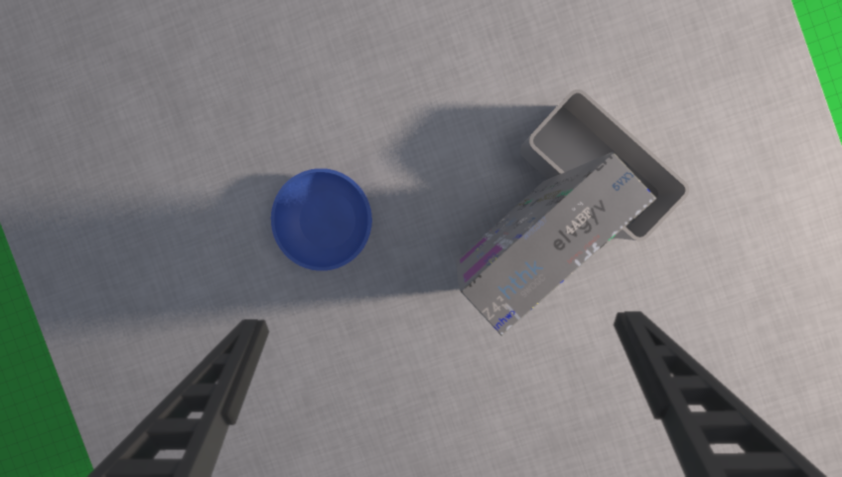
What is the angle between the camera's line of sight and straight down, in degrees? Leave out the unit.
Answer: 4
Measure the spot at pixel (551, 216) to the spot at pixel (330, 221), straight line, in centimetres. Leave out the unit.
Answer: 26.4
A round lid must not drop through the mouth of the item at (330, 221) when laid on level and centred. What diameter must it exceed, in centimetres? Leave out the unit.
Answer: 9.3
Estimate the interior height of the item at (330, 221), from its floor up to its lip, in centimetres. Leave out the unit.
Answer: 2.3
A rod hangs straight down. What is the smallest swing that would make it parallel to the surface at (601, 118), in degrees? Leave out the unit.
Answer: 1
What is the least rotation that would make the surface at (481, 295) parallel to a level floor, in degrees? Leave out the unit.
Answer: 0
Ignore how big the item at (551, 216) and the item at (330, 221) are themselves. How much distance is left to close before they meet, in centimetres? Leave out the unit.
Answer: 8.8
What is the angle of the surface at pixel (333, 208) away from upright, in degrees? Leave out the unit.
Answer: 90
